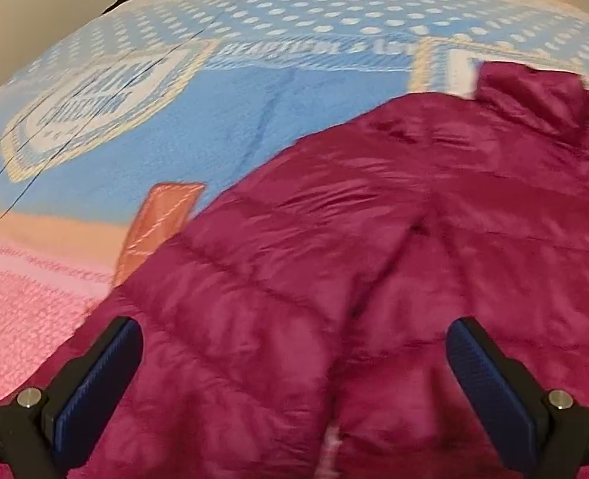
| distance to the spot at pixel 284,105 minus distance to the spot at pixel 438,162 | 11.3cm |
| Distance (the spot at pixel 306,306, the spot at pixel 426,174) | 12.0cm |
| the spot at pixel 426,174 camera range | 22.3cm |
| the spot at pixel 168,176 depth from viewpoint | 29.5cm |
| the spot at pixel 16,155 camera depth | 36.4cm |
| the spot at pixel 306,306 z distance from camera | 17.0cm |
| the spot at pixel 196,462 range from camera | 14.0cm |
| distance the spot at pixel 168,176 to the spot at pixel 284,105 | 13.5cm |
